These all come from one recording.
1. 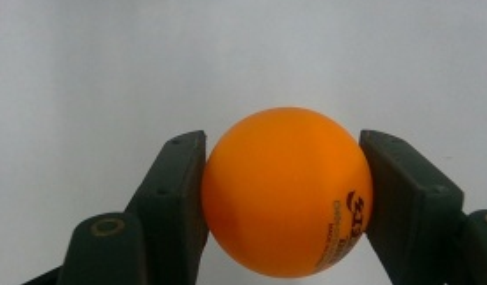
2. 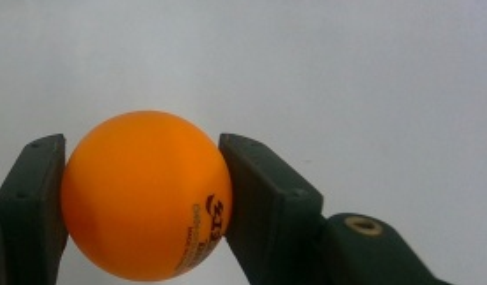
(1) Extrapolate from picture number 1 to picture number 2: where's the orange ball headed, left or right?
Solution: left
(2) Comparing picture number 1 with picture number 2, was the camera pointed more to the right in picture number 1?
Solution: no
